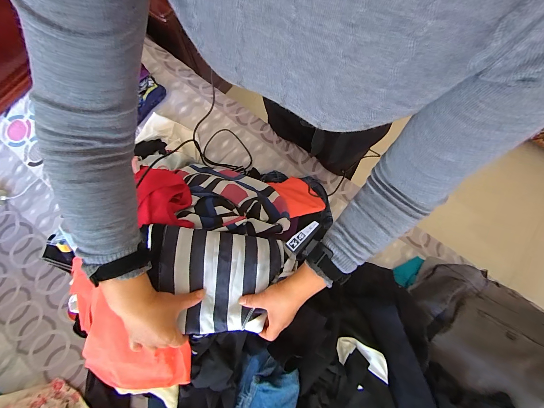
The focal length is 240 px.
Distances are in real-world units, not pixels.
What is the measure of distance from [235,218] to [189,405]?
0.397 meters

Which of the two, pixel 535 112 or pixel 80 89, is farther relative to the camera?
pixel 80 89

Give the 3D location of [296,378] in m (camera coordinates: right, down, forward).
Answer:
(0.047, 0.328, 0.459)

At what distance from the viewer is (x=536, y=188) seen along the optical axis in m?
1.422

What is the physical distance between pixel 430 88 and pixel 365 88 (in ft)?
0.151

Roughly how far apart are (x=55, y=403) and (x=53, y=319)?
20.7 cm

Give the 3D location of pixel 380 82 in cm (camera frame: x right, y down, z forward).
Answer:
(8.6, -9.6, 19.2)

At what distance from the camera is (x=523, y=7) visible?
12.2 cm

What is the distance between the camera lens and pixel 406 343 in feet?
1.698

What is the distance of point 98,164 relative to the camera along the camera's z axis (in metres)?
0.271

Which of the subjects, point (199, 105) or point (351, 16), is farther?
point (199, 105)

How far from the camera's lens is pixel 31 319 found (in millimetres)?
696

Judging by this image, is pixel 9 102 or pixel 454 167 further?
pixel 9 102

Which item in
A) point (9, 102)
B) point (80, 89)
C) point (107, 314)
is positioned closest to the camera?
point (80, 89)

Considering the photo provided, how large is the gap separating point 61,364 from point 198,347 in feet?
1.732

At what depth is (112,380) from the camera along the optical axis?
466mm

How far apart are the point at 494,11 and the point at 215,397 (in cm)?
63.0

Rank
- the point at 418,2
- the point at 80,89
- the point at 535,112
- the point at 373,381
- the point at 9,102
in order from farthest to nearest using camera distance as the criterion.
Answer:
the point at 9,102, the point at 373,381, the point at 80,89, the point at 535,112, the point at 418,2

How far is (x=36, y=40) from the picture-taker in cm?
19.4

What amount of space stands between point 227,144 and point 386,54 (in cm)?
69.1

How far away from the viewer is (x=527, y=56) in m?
0.139

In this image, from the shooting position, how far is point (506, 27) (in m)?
0.129

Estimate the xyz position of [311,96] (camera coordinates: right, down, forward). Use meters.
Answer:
(0.037, -0.101, 0.230)
